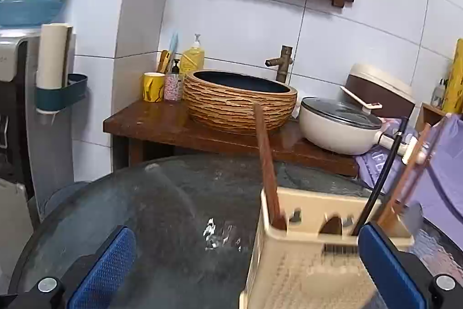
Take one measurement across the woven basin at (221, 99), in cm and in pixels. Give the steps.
Real span ≈ 34.5 cm
Edge pixels: (183, 93), (291, 113)
Span in pixels = √((291 − 183)² + (113 − 93)²) = 110 px
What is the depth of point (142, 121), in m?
0.827
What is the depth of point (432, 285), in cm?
6.3
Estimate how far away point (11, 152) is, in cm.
58.9
